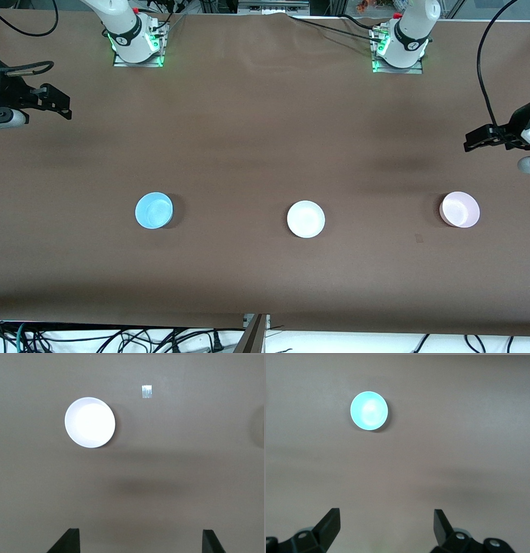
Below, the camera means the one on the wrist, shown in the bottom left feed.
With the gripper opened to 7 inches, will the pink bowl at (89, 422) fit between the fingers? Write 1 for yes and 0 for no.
1

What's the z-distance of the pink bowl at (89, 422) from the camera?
Roughly 21.0 inches.

